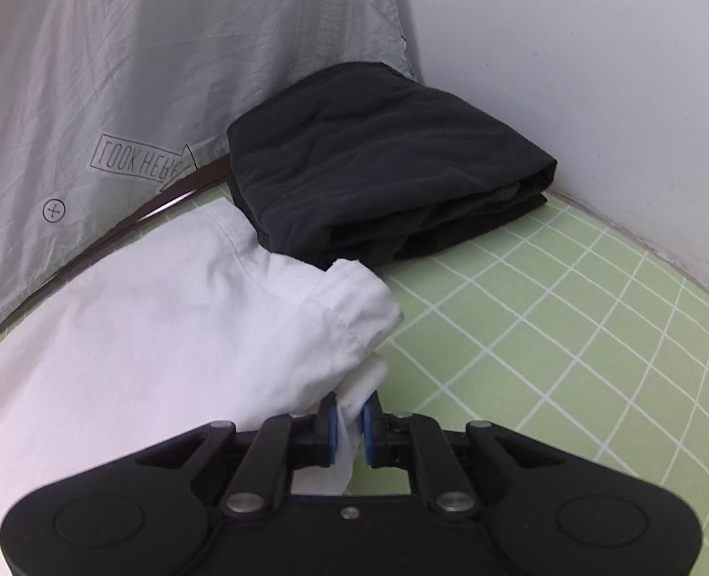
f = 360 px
What's the depth of the spot at pixel (264, 485) in this frame?
[A] 5.8 cm
[B] 18.4 cm
[C] 10.3 cm
[A]
Give an estimate of the distance between the spot at pixel (264, 485) and the spot at pixel (602, 257).
[A] 124.6 cm
[B] 61.3 cm
[C] 30.2 cm
[C]
the spot at pixel (433, 441) vs the spot at pixel (602, 257), which is further away
[A] the spot at pixel (433, 441)
[B] the spot at pixel (602, 257)
[B]
Does the spot at pixel (299, 168) appear closer to the camera than the spot at pixel (436, 229) in this picture?
[A] Yes
[B] No
[B]
How far is the spot at pixel (612, 320) from where the picture was taken?
[A] 133.1 cm
[B] 20.3 cm
[C] 38.0 cm
[D] 71.1 cm
[B]
